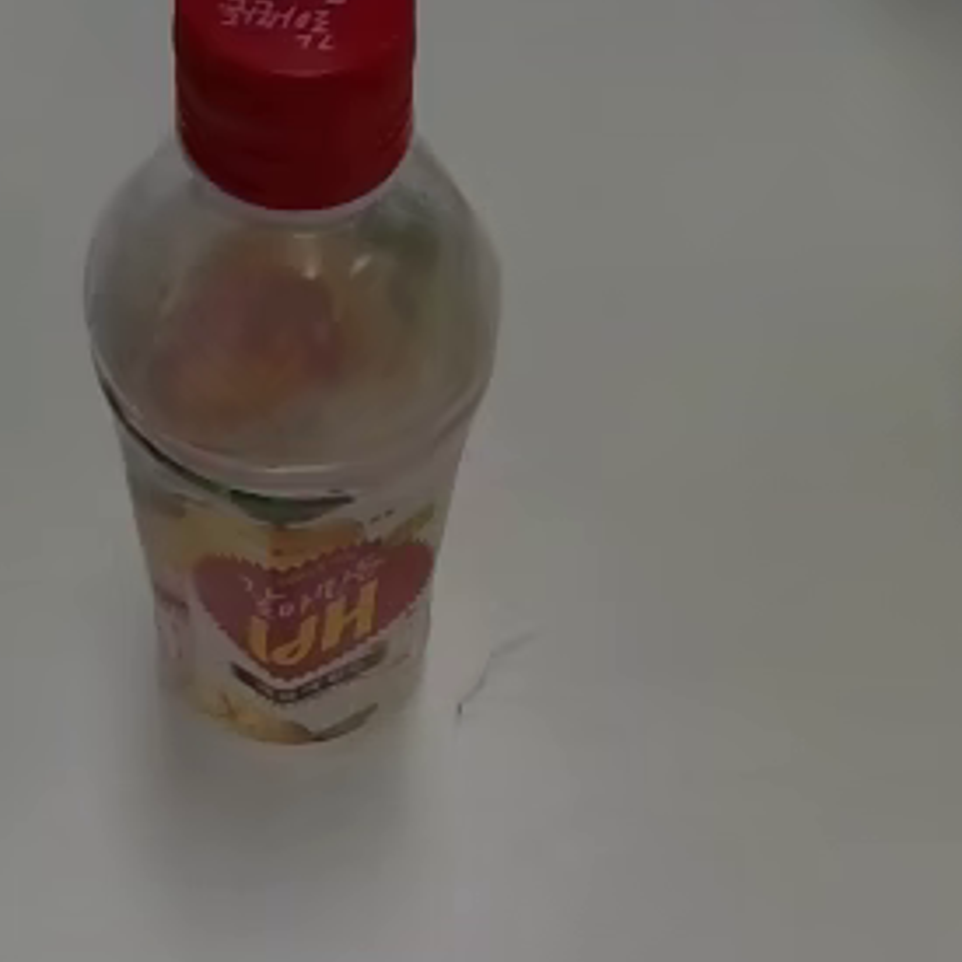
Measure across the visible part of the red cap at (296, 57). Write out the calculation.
Physical size ~ 2.8 cm
Edge pixels: (176, 57), (411, 57)
Size in pixels = 411 - 176 = 235 px
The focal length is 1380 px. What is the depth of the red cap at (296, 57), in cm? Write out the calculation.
Depth = focal length * physical size / size in pixels = 1380 * 2.8 / 235 = 16.4 cm
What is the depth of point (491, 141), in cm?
42.4
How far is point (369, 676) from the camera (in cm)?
31.3
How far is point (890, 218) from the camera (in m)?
0.43
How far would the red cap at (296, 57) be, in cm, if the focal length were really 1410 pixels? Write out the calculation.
Depth = focal length * physical size / size in pixels = 1410 * 2.8 / 235 = 16.8 cm
